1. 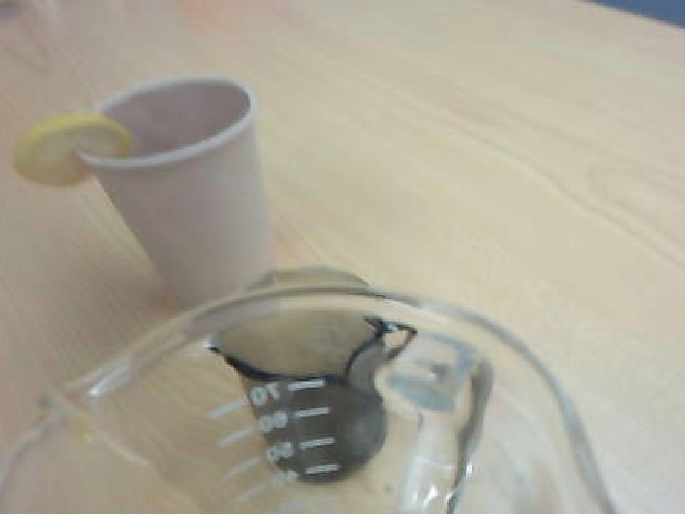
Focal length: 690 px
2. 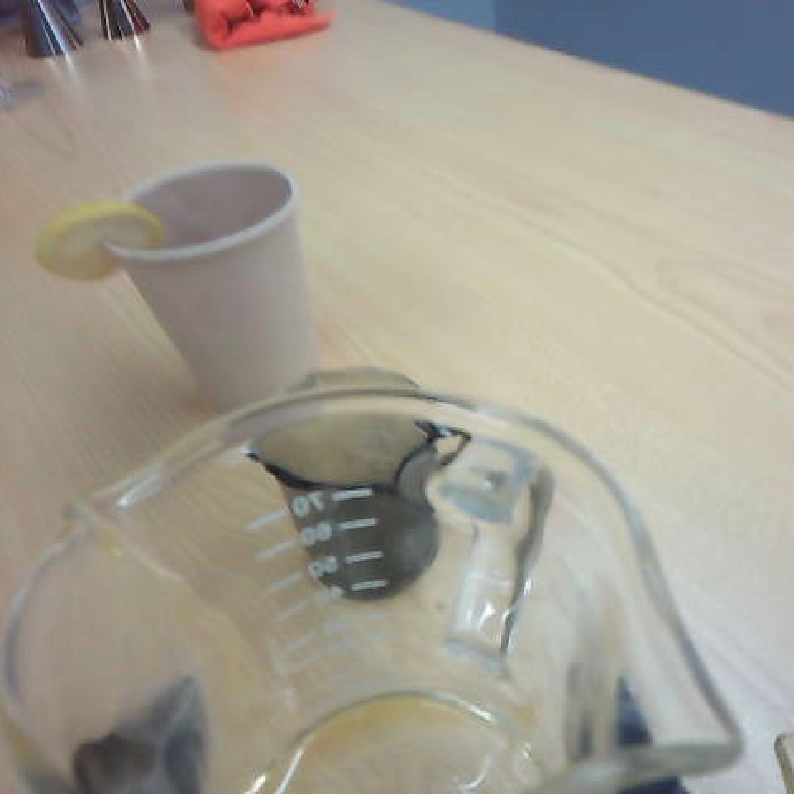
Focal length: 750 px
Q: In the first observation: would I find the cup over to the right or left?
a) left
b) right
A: a
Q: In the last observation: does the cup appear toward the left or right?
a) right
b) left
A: b
